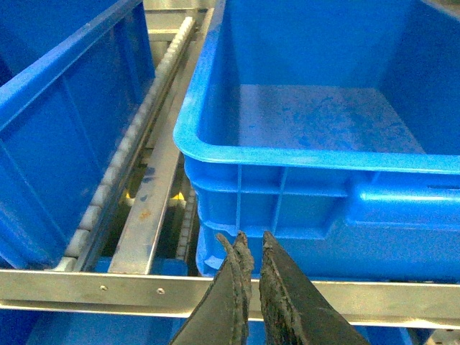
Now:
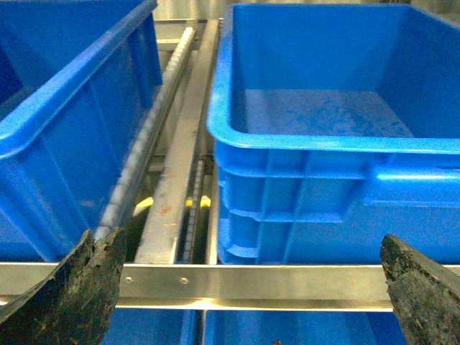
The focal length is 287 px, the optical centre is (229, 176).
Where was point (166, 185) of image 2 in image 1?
[148, 188]
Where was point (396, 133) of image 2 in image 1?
[396, 134]
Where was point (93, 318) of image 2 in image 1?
on the gripper
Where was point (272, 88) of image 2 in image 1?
[268, 82]
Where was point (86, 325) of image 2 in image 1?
on the gripper
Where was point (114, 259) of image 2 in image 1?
on the gripper
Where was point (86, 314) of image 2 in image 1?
on the gripper
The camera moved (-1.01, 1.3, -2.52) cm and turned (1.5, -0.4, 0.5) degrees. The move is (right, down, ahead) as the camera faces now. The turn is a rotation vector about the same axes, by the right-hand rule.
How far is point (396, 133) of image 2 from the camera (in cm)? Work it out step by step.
Match in image 1: (396, 134)
Lens distortion: small
Corrected for the turn = (396, 134) rotated by (-1.5, 0.4, -0.5) degrees = (398, 140)
Parallax in y = 140 − 133 = 7 px, too small to triangulate
Estimated depth ≈ 49.0 cm
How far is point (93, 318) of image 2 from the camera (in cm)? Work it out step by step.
Match in image 1: it moves with the camera, so can't triangulate
Estimated depth ≈ 8.0 cm
